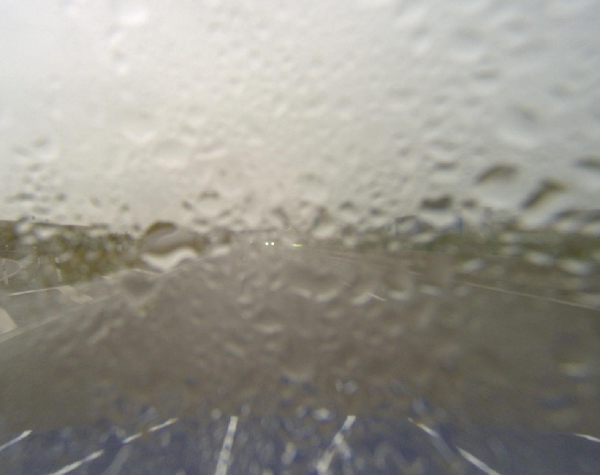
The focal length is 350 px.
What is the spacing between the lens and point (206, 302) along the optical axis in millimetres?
8965

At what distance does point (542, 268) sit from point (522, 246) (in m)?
1.75

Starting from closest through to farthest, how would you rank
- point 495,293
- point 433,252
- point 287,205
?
point 287,205, point 495,293, point 433,252

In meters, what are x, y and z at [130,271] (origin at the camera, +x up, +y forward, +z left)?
(-1.88, 17.63, 9.42)

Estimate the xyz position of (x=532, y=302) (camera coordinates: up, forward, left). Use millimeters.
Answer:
(-1590, 9681, -5482)

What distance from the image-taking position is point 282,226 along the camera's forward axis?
12.1 meters

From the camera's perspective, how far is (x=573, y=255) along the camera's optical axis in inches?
409

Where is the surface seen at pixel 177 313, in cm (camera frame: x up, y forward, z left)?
(-176, 757, 287)

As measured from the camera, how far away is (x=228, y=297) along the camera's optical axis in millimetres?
9705

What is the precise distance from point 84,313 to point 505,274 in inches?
494

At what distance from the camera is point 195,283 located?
12925 millimetres

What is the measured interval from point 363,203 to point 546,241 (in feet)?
37.7

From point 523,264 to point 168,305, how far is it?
10418mm

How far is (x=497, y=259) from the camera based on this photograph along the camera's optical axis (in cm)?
1326

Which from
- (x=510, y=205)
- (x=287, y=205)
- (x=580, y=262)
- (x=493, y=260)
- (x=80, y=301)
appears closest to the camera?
(x=287, y=205)

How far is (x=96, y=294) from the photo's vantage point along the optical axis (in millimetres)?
10243

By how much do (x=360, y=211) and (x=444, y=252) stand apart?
1402 centimetres

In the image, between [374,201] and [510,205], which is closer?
[374,201]

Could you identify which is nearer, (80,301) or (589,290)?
(80,301)

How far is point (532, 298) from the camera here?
10417mm

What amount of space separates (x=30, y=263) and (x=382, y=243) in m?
28.0

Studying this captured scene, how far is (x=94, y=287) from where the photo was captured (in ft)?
38.8

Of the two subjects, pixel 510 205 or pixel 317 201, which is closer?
pixel 317 201
